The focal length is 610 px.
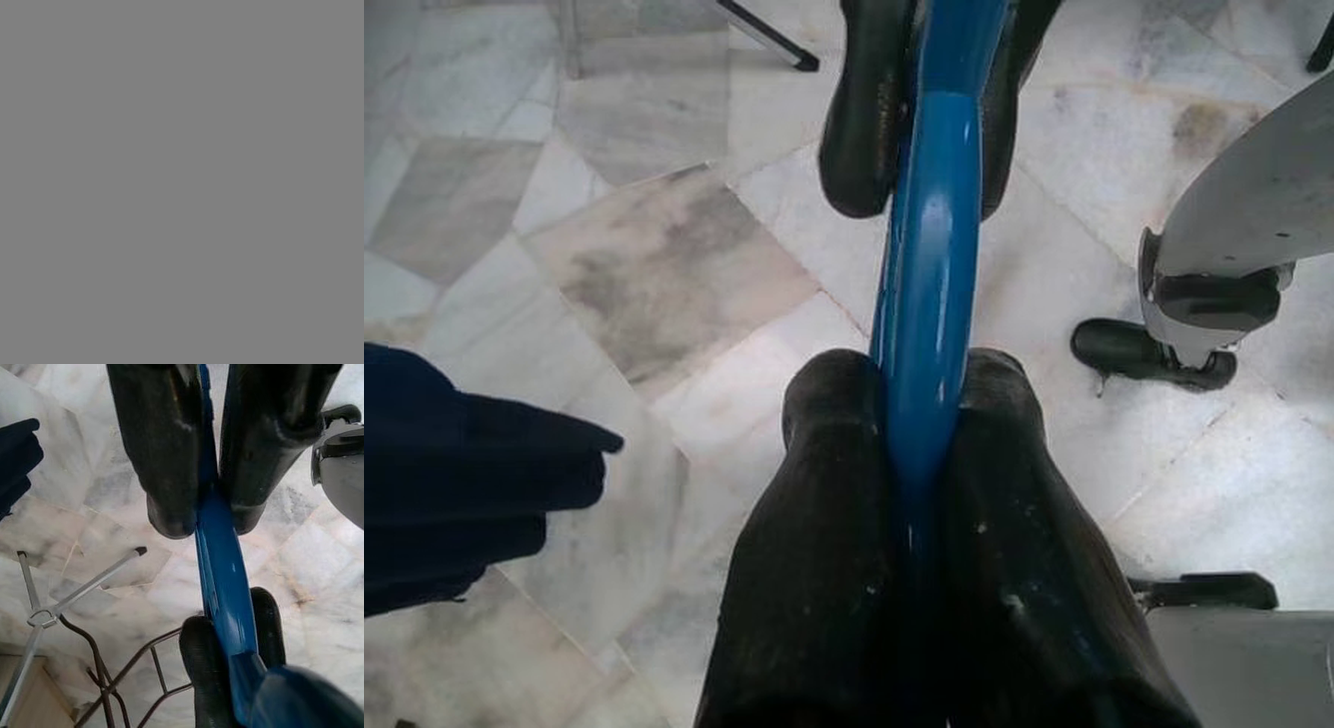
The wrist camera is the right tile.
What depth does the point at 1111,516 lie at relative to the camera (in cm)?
71.5

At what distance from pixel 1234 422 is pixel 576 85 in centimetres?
110.0

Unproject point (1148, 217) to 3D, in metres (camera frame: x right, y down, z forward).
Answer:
(0.382, -0.198, 0.794)

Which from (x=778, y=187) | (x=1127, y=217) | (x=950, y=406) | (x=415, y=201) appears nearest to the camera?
(x=950, y=406)

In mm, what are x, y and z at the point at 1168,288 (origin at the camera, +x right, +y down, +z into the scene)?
(217, -56, 423)

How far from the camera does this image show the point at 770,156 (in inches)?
36.02

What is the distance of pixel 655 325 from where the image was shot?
89.8 cm

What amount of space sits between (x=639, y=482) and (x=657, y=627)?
195 mm

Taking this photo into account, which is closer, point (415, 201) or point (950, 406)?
point (950, 406)

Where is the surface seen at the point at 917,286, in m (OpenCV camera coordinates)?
(0.007, -0.010, 0.074)

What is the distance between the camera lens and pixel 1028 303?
2.613ft

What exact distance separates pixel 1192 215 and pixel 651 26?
962mm

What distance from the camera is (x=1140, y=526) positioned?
71.4 cm

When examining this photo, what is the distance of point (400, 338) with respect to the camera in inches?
39.03

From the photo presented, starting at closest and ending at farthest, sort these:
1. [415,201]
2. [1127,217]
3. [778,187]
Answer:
[1127,217] < [778,187] < [415,201]

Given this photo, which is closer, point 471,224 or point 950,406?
point 950,406

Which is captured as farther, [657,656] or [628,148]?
[628,148]

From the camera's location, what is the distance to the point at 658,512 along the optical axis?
84.4cm

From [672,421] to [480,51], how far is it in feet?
2.549

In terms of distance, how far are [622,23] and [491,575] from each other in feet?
2.963

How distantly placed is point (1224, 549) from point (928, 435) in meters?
0.776

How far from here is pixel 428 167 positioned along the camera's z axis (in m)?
1.038

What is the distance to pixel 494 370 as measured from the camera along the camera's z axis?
94.2 centimetres
